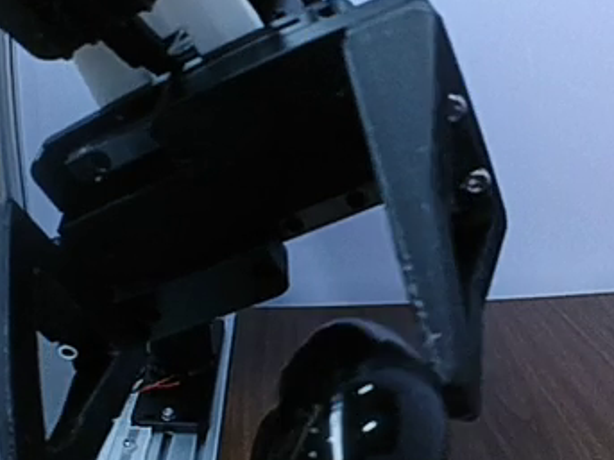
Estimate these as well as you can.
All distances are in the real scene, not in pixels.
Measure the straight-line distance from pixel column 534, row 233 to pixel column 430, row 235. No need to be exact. They're about 75 centimeters apart.
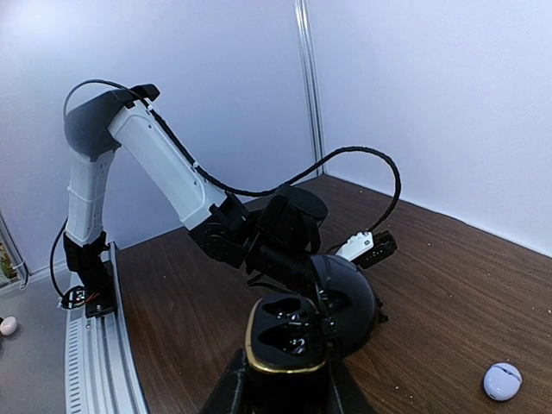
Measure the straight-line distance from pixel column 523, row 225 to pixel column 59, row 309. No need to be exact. They're about 101 centimeters apart.
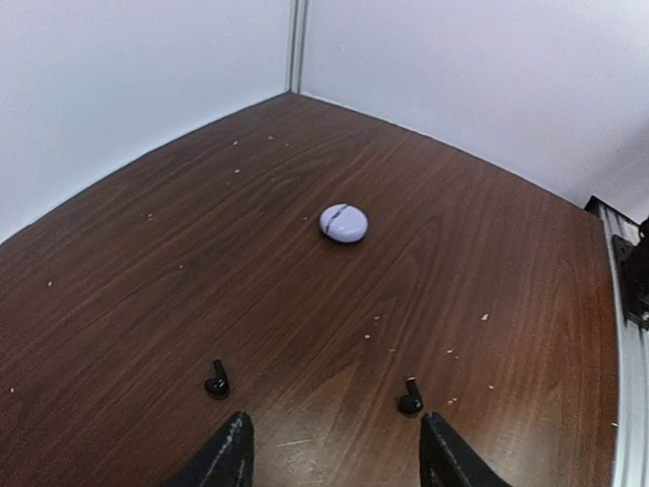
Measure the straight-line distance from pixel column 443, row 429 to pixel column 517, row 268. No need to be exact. They're about 35 centimeters apart.
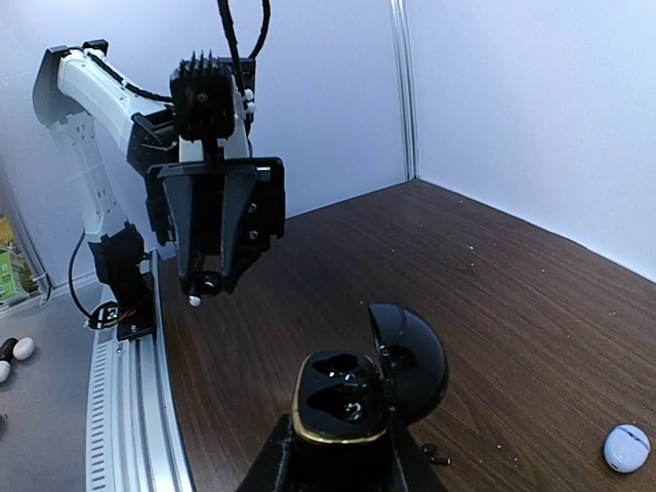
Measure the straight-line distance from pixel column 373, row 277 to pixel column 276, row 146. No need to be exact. They're about 42 centimeters apart.
